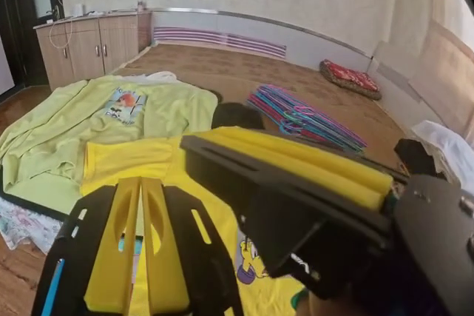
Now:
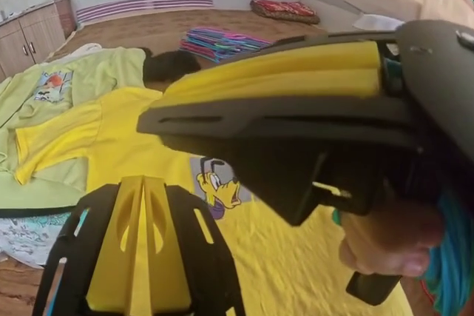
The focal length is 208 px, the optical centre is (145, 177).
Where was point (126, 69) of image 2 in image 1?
[199, 113]
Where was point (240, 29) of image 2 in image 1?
[306, 91]
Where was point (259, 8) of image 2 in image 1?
[327, 72]
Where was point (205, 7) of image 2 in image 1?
[276, 56]
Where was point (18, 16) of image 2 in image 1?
[99, 17]
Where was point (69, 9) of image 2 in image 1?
[147, 24]
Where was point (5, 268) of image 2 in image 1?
[23, 249]
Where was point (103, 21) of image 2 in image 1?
[176, 44]
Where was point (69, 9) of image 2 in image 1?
[148, 23]
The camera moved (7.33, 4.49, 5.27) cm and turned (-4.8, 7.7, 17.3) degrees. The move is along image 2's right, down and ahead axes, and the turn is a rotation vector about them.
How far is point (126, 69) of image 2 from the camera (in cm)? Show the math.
Same point in image 1: (199, 113)
Lens distortion: too large to triangulate
Estimated depth ~ 59.1 cm
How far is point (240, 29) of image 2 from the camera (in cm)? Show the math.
Same point in image 1: (306, 91)
Lens distortion: too large to triangulate
Estimated depth ~ 119.7 cm
